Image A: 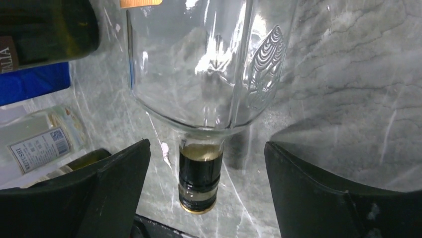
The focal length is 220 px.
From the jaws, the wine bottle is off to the left as seen in the photo.
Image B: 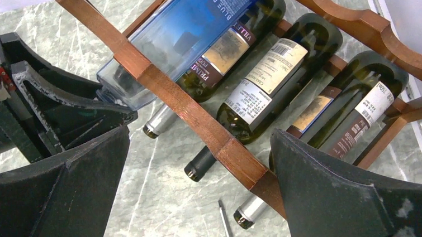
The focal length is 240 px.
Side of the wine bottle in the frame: right.
